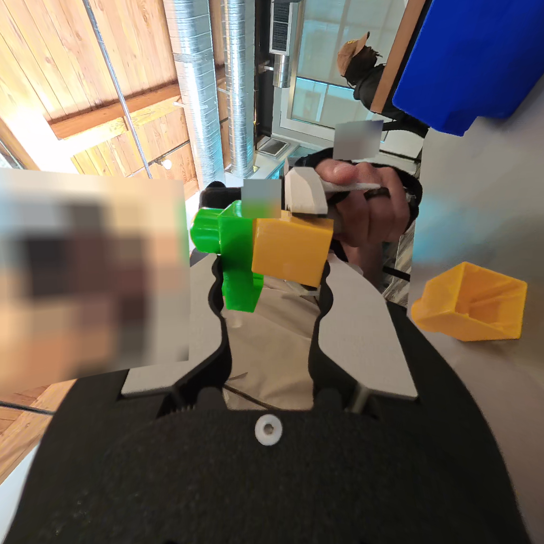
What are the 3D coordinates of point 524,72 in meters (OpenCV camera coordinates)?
(0.206, -0.163, 0.187)

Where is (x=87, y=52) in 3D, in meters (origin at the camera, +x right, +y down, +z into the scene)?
(-1.635, -1.947, 2.028)

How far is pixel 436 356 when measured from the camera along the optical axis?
0.228 ft

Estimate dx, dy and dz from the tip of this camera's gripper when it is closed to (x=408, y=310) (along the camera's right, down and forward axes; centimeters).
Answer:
(14.6, 5.1, 10.0)

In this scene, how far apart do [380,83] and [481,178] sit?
506 millimetres

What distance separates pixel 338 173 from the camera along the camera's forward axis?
0.498ft

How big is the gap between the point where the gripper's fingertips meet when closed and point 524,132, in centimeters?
22.2

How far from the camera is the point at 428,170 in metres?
0.407

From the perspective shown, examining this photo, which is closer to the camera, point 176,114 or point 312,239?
point 312,239

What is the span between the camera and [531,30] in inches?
6.77

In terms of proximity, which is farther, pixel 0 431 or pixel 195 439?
pixel 0 431

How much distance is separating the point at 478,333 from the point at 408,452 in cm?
11.8

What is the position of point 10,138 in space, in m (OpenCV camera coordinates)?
(-1.727, -0.884, 1.510)

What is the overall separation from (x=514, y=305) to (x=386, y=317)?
0.089m

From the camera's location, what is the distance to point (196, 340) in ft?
0.242

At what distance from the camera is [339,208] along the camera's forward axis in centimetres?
18.9

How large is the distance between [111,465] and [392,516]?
0.169ft

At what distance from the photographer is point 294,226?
0.362 feet

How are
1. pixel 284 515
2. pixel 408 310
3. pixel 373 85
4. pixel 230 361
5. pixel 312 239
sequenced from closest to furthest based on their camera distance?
pixel 284 515
pixel 230 361
pixel 312 239
pixel 408 310
pixel 373 85

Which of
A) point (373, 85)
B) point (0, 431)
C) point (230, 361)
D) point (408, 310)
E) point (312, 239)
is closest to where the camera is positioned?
point (230, 361)

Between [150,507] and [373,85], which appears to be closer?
[150,507]

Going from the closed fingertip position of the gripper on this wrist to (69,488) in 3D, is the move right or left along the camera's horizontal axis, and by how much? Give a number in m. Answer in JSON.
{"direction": "left", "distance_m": 0.038}

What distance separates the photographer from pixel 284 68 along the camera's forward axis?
3.787 metres

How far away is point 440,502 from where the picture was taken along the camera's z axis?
4.0cm

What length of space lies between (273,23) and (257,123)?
4.854 feet

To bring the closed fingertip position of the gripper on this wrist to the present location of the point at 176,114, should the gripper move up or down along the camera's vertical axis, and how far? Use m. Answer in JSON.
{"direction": "up", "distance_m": 2.121}

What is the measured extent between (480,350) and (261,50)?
5.057 metres
